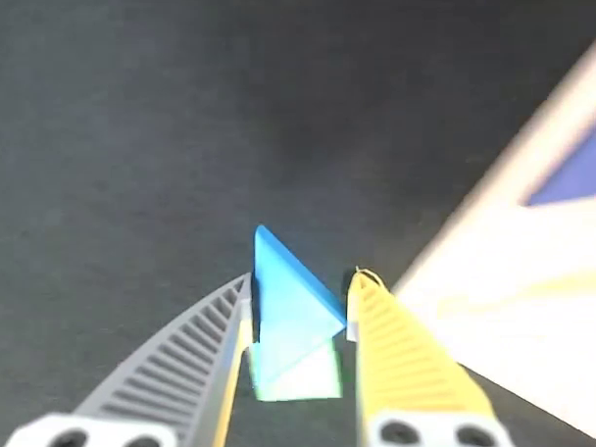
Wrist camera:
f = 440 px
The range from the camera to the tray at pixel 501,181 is 15.4 cm.
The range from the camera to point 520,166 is 15.1 cm.
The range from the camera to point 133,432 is 7.2 cm.
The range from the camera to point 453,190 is 15.8 cm.
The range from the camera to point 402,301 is 17.6 cm.
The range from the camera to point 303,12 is 14.0 cm.
